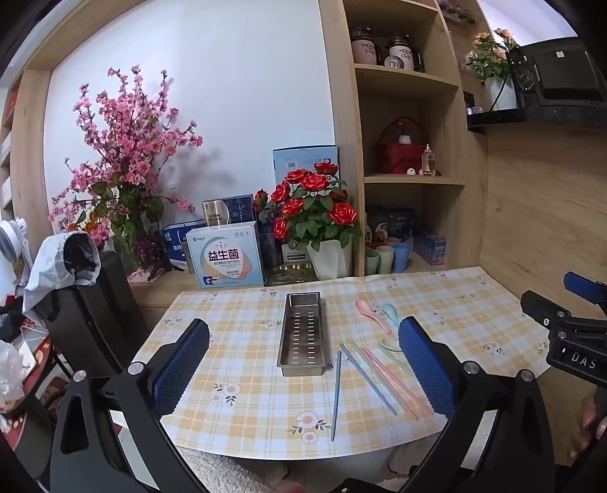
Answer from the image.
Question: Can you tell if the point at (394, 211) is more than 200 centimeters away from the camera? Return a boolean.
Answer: False

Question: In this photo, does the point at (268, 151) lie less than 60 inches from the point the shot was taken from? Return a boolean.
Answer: True

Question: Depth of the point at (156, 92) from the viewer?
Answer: 82.3 centimeters

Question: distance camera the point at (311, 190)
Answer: 62.6 centimeters

